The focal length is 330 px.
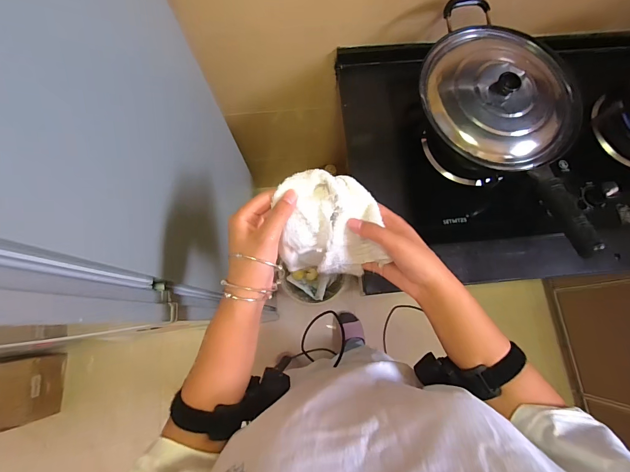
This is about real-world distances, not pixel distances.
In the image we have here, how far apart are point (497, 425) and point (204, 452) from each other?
0.261 meters

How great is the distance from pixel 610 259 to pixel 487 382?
56.4 cm

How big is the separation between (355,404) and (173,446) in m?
0.178

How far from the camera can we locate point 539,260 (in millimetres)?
729

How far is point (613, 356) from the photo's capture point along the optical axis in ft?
3.479

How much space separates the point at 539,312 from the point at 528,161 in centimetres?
99.5

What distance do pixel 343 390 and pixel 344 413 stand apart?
1.53 inches

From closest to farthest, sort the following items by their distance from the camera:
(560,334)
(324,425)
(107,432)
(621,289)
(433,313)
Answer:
(324,425)
(433,313)
(621,289)
(560,334)
(107,432)

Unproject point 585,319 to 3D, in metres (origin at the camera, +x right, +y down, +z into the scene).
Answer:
(0.956, 0.293, 1.142)

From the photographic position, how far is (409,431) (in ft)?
0.843

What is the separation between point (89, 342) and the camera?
1399mm

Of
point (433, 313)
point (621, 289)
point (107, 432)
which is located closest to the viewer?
point (433, 313)

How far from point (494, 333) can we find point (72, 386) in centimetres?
160.9

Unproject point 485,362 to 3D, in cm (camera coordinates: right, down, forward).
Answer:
(18.4, 13.5, 35.4)

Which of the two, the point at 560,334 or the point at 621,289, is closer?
the point at 621,289

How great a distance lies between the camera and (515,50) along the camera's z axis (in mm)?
615

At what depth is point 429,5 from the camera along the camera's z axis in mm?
698

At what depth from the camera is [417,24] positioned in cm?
73.0

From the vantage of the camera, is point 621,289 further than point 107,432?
No

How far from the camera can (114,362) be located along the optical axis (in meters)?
1.455

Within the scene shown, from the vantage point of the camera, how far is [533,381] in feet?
1.143

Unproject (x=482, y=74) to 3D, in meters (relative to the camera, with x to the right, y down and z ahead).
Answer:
(0.313, -0.301, 0.594)

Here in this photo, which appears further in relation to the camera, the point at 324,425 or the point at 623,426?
the point at 623,426
